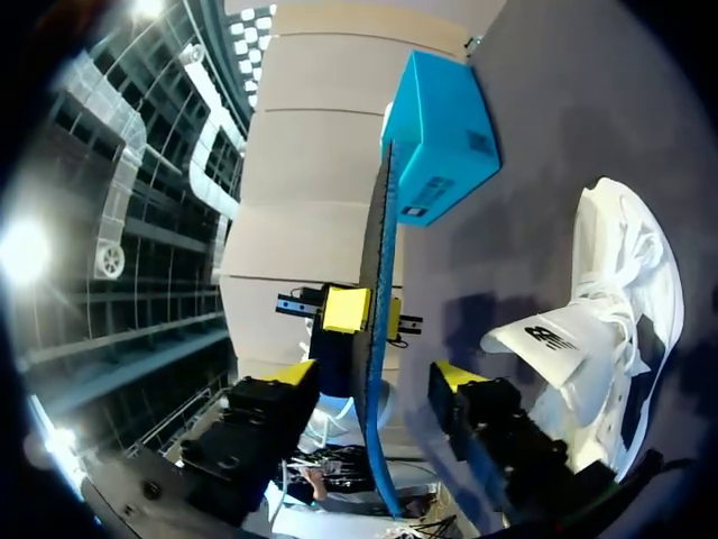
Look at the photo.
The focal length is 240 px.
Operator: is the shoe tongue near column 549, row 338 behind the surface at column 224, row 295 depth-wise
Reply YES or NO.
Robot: NO
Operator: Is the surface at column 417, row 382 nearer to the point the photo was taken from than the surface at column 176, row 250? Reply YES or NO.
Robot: YES
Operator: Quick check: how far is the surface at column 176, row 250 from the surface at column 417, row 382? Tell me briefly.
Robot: Roughly 581 centimeters in a straight line.
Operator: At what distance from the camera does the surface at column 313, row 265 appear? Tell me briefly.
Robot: Somewhere near 159 centimeters.
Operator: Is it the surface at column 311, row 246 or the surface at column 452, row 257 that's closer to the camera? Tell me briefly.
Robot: Going with the surface at column 452, row 257.
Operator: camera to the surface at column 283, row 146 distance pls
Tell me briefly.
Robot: 156 centimeters.
